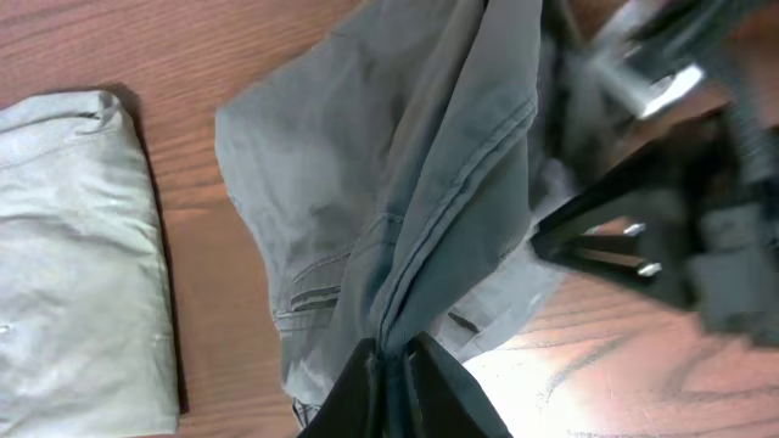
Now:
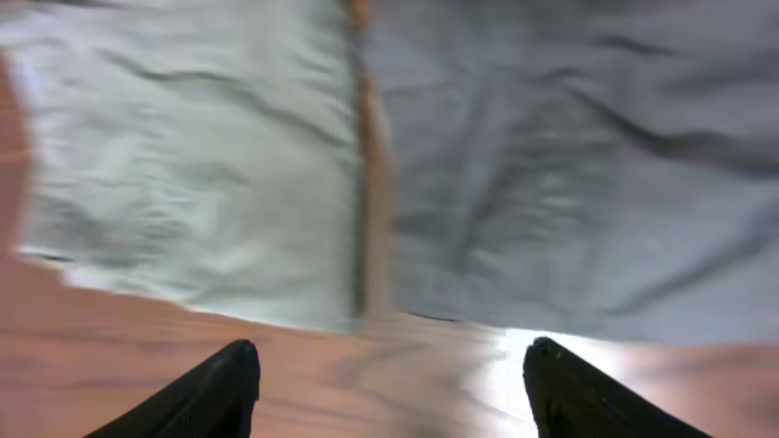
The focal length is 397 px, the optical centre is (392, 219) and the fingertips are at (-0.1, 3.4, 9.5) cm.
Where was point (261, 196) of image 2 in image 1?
[75, 313]
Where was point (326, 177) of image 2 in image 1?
[131, 284]
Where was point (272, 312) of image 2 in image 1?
[87, 426]
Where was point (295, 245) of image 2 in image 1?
[106, 353]
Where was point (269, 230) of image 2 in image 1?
[83, 343]
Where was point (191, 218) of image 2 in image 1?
[9, 348]
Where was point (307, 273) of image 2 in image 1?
[120, 377]
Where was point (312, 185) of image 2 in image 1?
[119, 294]
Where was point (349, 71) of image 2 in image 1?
[148, 195]
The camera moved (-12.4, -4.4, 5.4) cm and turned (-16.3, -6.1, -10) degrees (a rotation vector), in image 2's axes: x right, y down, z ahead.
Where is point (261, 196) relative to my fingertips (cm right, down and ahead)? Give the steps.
Match in image 1: (75, 313)
Lens distortion: small
Without the rotation = (75, 313) rotated by (16.3, 6.1, 10) degrees = (140, 148)
Disparity in x = 140 - 261 = -121 px
Pixels from centre = 140 - 392 = -252 px
Depth = (focal length * move right - pixels from centre * move ahead) / disparity = (397 * (-12.4) - (-252) * 5.4) / (-121) = (-4922.8 - (-1360.8)) / (-121) = -3562 / (-121) = 29.4 cm
Right of the camera = (x - centre x) * depth / focal length = (261 - 392) * 29.4 / 397 = -9.7 cm
Down from the camera = (y - centre y) * depth / focal length = (196 - 219) * 29.4 / 397 = -1.7 cm
Offset = (right, down, depth) - fingertips = (-9.7, -1.7, 29.4) - (-0.1, 3.4, 9.5) = (-9.6, -5.1, 19.9) cm
Would closing now pinch that exact spot? no
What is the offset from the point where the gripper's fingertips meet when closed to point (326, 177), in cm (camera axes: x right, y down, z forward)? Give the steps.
Match in image 1: (131, 284)
Lens distortion: small
Without the rotation = (131, 284) rotated by (16.3, 6.1, 10) degrees = (188, 130)
Disparity in x = 188 - 326 = -138 px
Pixels from centre = 188 - 392 = -204 px
Depth = (focal length * move right - pixels from centre * move ahead) / disparity = (397 * (-12.4) - (-204) * 5.4) / (-138) = (-4922.8 - (-1101.6)) / (-138) = -3821.2 / (-138) = 27.7 cm
Right of the camera = (x - centre x) * depth / focal length = (326 - 392) * 27.7 / 397 = -4.6 cm
Down from the camera = (y - centre y) * depth / focal length = (177 - 219) * 27.7 / 397 = -2.9 cm
Offset = (right, down, depth) - fingertips = (-4.6, -2.9, 27.7) - (-0.1, 3.4, 9.5) = (-4.5, -6.3, 18.2) cm
Would closing now pinch that exact spot? no
